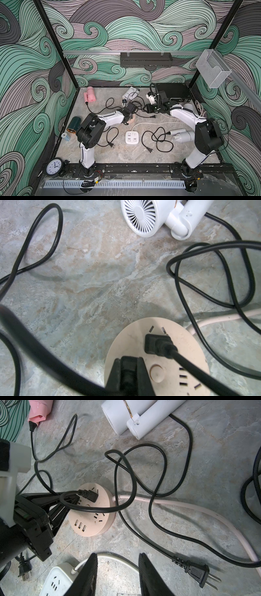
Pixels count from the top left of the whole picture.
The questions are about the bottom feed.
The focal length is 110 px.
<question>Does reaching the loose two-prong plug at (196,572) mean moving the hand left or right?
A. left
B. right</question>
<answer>B. right</answer>
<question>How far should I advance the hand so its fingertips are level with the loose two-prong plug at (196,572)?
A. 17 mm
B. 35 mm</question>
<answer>B. 35 mm</answer>
